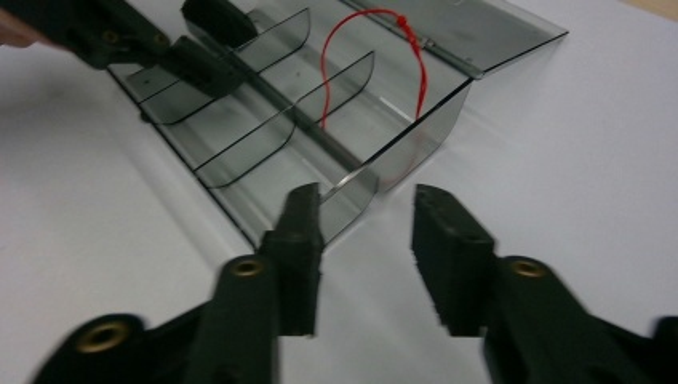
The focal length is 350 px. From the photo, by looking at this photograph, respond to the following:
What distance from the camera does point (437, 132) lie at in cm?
17.5

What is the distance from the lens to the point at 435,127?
0.168 m

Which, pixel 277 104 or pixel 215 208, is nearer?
pixel 215 208

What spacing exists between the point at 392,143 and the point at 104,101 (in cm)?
19.3

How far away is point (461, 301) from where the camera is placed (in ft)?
0.241

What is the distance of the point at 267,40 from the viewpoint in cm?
21.6

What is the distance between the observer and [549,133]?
199 millimetres

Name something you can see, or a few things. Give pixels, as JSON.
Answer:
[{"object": "red string", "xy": [376, 72]}]

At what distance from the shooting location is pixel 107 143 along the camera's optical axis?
204 millimetres

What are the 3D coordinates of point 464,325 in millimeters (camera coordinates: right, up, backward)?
(28, -29, -75)

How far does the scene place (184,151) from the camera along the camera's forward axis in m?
0.199

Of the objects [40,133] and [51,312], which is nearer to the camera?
[51,312]

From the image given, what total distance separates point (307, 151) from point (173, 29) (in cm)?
15.5

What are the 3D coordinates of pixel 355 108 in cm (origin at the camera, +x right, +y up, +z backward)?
(1.1, 5.1, -21.1)

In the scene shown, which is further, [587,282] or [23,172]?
[23,172]

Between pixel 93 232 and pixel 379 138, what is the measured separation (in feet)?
0.523

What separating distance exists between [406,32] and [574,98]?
12.1 centimetres

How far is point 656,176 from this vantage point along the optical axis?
0.601ft
